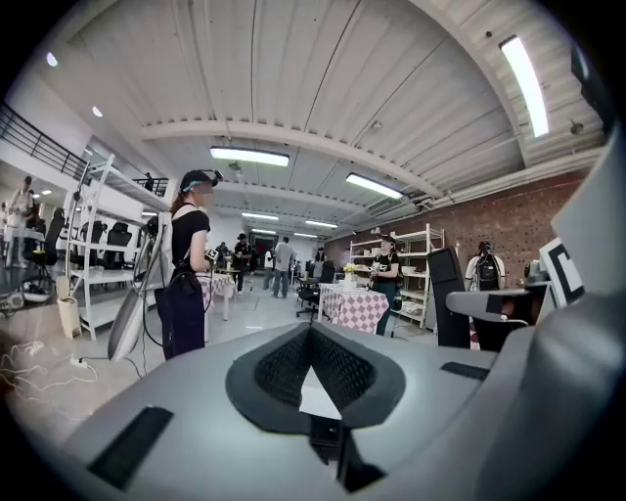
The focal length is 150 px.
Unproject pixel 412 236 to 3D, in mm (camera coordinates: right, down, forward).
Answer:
(2239, -350, 2735)

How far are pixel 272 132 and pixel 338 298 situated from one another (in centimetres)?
223.7

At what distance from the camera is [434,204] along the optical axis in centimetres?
245.9

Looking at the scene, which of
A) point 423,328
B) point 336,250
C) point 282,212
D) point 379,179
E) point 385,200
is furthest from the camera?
point 336,250

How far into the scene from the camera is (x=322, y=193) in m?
3.671

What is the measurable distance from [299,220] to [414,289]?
12.719 ft

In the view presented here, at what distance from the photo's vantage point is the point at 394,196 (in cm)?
247.3

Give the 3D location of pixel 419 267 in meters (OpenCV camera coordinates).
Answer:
(2.658, 0.354, 2.993)

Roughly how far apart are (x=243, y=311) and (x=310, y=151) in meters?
3.144

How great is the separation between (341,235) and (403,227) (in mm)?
2352

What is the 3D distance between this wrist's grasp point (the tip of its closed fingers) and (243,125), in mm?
2407

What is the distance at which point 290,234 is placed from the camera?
5.089m

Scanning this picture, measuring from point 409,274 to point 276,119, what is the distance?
355.9cm

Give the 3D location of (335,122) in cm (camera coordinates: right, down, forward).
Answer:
(37.8, -169.1, 153.1)

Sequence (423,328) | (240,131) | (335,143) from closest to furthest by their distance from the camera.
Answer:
(240,131)
(335,143)
(423,328)

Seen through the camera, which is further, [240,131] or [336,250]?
[336,250]

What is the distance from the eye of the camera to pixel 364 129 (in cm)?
156.1

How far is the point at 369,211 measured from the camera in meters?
3.987

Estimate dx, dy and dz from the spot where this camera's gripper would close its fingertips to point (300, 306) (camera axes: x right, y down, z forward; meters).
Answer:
(-0.153, 1.233, 3.269)

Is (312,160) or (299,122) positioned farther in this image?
(312,160)

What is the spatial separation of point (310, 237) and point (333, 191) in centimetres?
208.0

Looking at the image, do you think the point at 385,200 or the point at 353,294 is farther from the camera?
the point at 385,200

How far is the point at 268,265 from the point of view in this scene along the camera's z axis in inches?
182.65

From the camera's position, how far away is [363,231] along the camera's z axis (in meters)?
4.982

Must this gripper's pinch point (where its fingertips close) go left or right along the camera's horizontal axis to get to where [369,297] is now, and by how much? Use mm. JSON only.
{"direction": "right", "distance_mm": 697}

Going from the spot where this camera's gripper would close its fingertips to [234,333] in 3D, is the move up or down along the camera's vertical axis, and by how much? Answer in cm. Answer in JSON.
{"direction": "down", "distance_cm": 106.4}

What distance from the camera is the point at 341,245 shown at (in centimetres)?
561.1
